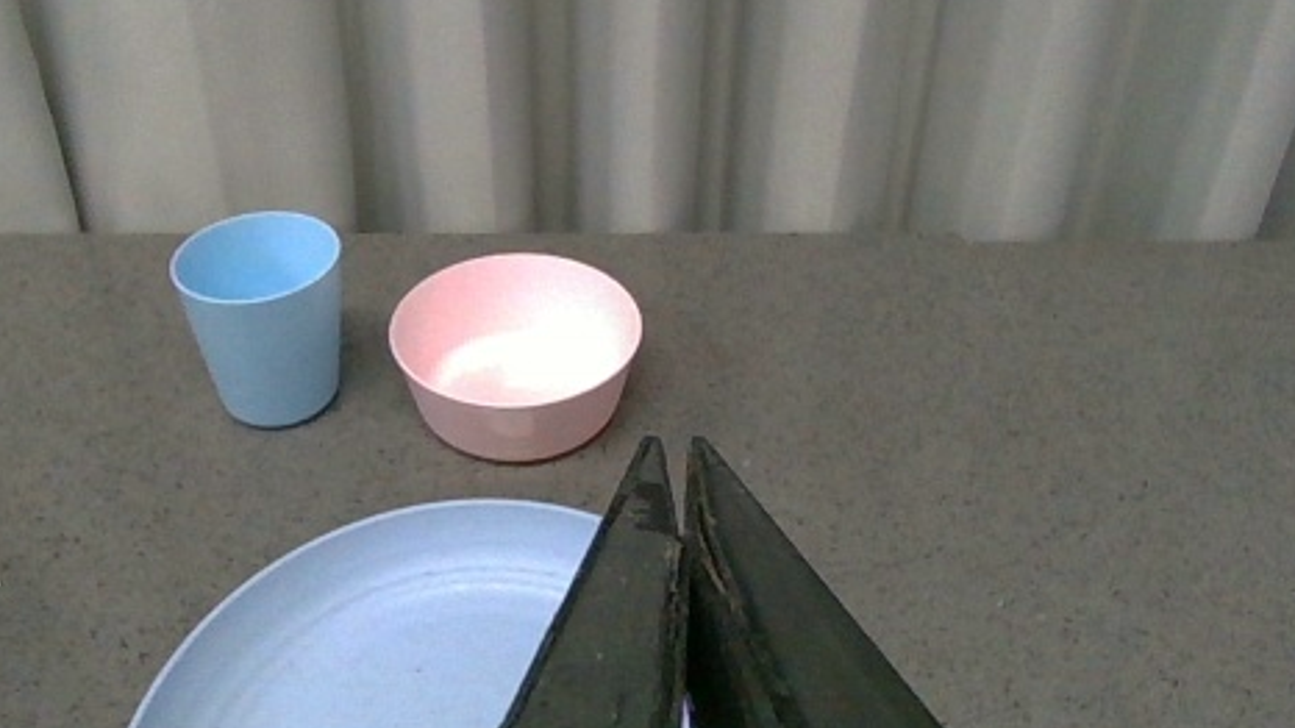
[INFO] breadth of the cup: 2.7 in
[INFO] true length of the cup: 4.1 in
[INFO] direct distance the cup located at [262, 318]–the plate located at [334, 707]: 6.7 in
[INFO] farther from camera (the cup vs the plate): The cup
